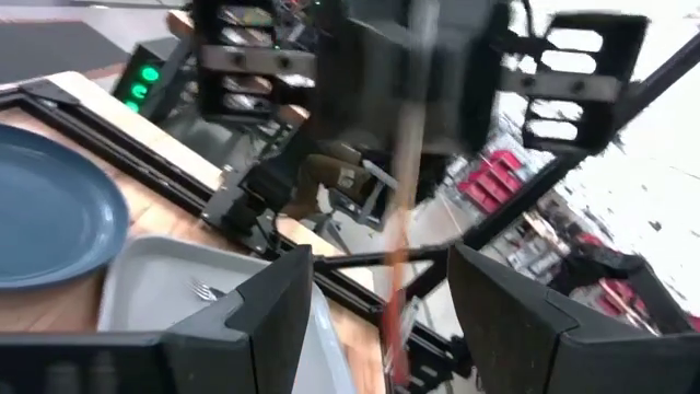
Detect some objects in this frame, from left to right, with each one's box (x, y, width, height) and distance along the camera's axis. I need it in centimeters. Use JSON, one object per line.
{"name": "blue plate", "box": [0, 125, 129, 164], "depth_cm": 44.3}
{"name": "gray plastic tray", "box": [97, 236, 260, 158], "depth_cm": 45.7}
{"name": "silver fork", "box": [189, 277, 36, 25], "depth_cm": 51.2}

